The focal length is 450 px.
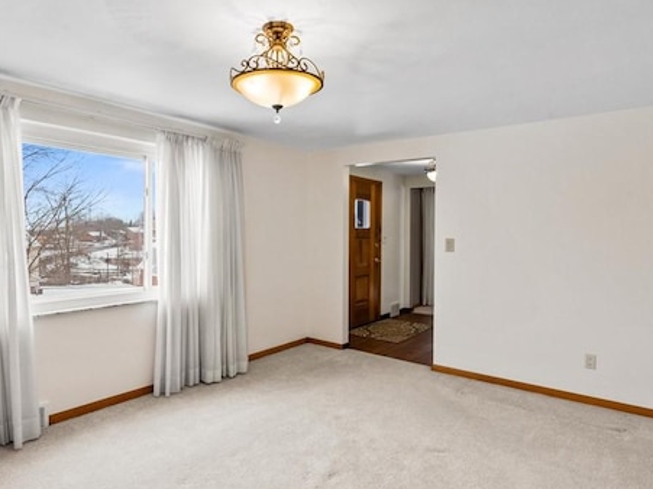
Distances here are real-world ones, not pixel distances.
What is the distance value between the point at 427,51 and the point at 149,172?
2.49 m

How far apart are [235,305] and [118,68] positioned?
2.40 m

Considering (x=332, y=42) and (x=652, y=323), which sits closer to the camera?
(x=332, y=42)

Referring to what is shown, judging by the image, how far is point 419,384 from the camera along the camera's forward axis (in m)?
4.18

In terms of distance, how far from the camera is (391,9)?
198 centimetres

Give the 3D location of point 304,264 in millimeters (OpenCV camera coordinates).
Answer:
(-275, 237, 5518)

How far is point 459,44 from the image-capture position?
2.37m

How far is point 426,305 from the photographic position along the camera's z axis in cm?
815

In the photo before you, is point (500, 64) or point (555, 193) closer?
point (500, 64)

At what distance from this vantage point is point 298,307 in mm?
5454

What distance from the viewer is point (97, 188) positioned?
345 centimetres

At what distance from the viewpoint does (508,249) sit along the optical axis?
418 centimetres

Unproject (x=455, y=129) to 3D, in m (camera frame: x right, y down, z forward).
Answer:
(1.20, -1.08, 4.29)

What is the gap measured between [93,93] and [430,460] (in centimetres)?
332

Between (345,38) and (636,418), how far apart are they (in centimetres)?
344

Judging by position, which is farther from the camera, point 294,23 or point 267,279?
point 267,279

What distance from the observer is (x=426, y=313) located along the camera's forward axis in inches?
300

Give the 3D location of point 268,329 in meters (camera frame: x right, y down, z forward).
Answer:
(-0.65, 0.94, 5.00)

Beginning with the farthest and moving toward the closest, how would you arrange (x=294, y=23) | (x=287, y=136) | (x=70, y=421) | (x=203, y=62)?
(x=287, y=136) > (x=70, y=421) > (x=203, y=62) > (x=294, y=23)

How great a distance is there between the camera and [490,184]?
14.0 feet

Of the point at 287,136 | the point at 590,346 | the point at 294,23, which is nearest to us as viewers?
the point at 294,23

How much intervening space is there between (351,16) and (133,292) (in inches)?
109

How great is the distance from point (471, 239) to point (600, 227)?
1.04 meters
